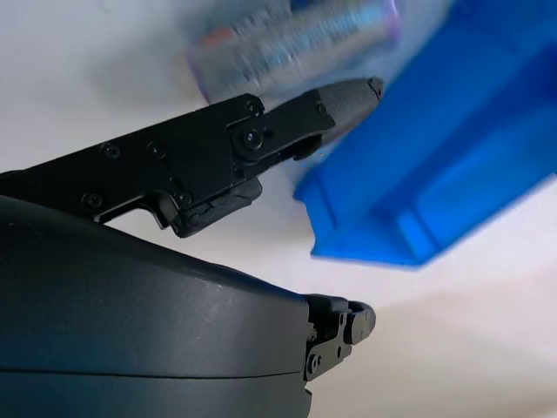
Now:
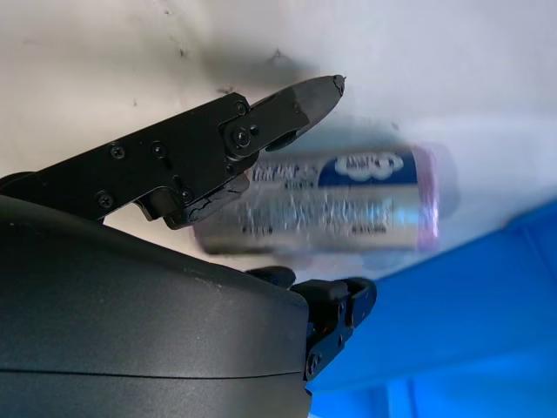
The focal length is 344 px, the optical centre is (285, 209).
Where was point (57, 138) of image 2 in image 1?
[31, 78]
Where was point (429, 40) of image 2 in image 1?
out of view
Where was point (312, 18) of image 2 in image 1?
out of view
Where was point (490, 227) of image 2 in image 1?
[427, 30]
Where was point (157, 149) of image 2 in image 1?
on the gripper
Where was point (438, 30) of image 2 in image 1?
out of view
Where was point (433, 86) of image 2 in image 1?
out of view
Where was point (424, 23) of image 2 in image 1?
out of view
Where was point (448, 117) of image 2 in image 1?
out of view
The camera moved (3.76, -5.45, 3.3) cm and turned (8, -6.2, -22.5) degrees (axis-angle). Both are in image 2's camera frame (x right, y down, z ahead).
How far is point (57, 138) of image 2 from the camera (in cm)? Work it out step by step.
Match in image 1: (31, 78)
Lens distortion: small
Corrected for the turn = (31, 78) rotated by (-8, 6.2, 22.5) degrees = (147, 66)
Disparity in x = 147 − 57 = 90 px
Pixels from centre = 147 − 285 = -138 px
Depth = (focal length × move right − pixels from centre × move ahead) / disparity = (344 × 3.76 − (-138) × 3.3) / 90 = (1293.44 − (-455.4)) / 90 = 1748.84 / 90 = 19.4 cm
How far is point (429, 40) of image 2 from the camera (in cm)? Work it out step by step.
Match in image 1: out of view, so can't triangulate
Depth ≈ 14.1 cm
